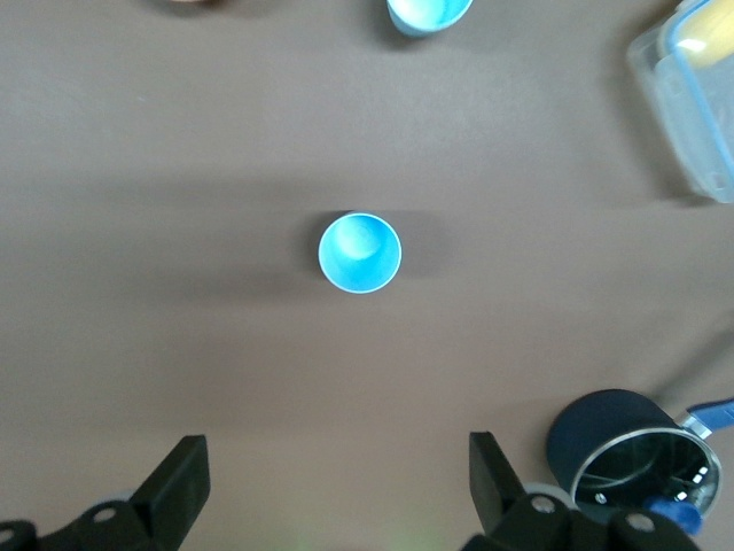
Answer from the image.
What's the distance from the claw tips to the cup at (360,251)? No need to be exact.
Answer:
0.33 m.
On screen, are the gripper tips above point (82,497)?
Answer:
Yes.
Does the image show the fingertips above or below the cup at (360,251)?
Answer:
Below.
